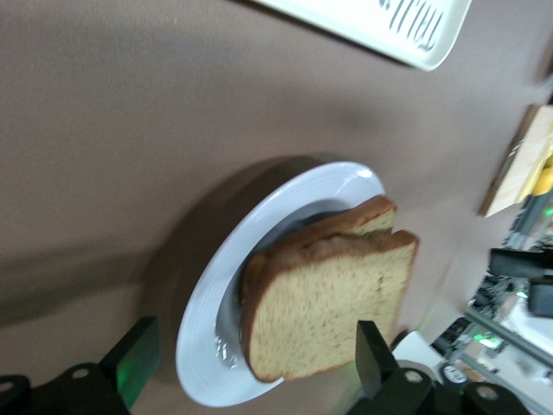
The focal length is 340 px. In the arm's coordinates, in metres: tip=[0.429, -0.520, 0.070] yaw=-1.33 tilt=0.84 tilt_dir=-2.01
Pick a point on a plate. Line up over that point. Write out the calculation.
Plate: pixel (207, 320)
Spot straight below the gripper: (208, 287)
Gap right in the image ≈ -0.003 m
Gap up in the image ≈ -0.030 m
Image right, in the arm's axes = (cos(yaw), sin(yaw)) = (cos(-1.33), sin(-1.33)) = (0.238, -0.971)
Image up, in the arm's axes = (-sin(yaw), cos(yaw)) = (0.971, 0.238)
Move = gap right × image right + gap up × image up = -0.003 × (0.238, -0.971) + (-0.030) × (0.971, 0.238) = (-0.030, -0.004) m
Target = tip + move = (0.429, -0.520) + (-0.030, -0.004) = (0.399, -0.524) m
Distance to move = √((-0.030)² + (-0.004)²) = 0.030 m
Lined up already (within 0.02 m)? 0.030 ≥ 0.02, so no
